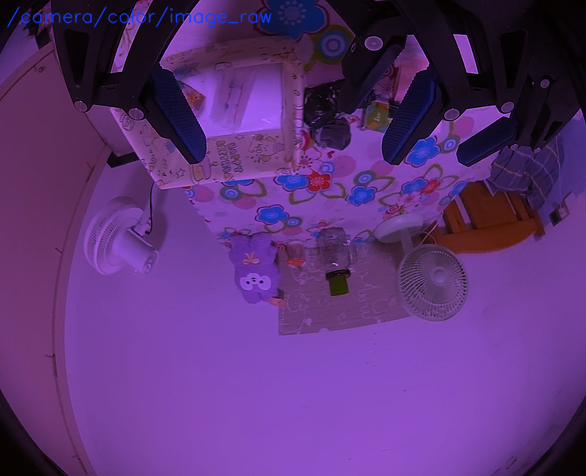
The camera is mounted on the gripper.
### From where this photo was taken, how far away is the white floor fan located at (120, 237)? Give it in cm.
58.1

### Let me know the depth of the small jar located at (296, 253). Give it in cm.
67.4

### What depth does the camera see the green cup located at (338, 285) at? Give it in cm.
57.8

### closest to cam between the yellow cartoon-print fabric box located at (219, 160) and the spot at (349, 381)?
yellow cartoon-print fabric box located at (219, 160)

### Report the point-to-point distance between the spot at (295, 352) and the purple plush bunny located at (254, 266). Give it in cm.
29.8

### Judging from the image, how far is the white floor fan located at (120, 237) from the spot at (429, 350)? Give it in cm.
109.8

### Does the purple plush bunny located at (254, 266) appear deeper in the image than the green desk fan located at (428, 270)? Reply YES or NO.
YES

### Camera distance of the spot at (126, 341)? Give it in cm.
59.6

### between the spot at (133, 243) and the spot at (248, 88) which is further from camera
spot at (133, 243)

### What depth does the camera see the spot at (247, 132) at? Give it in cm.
30.5

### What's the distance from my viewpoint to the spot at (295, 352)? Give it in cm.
61.0

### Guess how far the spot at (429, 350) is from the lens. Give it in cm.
57.5

